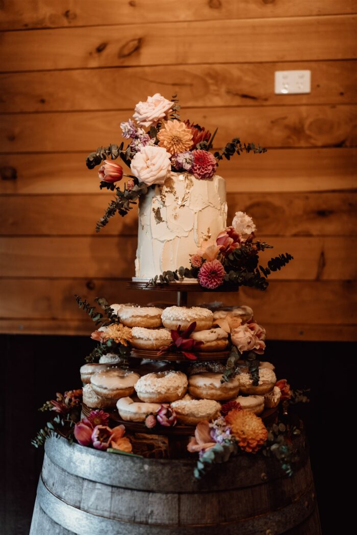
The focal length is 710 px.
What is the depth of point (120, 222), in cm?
198.0
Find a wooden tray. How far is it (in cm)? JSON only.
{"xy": [178, 355], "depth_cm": 145.2}
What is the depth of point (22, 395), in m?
2.010
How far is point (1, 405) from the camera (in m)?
2.013
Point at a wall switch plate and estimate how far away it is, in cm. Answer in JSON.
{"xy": [292, 82], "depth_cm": 191.1}
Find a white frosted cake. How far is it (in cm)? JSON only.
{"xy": [178, 221], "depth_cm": 152.6}
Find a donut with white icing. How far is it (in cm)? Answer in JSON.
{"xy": [161, 386], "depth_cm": 143.1}
